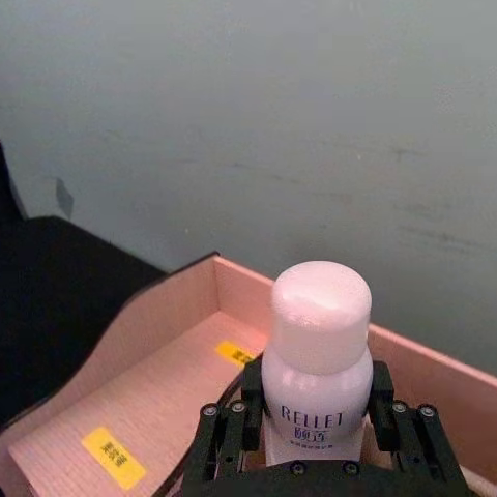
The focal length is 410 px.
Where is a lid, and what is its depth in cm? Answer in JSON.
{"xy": [321, 297], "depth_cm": 12.9}
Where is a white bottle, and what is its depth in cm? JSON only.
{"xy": [316, 357], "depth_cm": 13.1}
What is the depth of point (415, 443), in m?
0.124
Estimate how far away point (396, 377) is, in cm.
25.4
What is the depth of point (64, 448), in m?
0.242
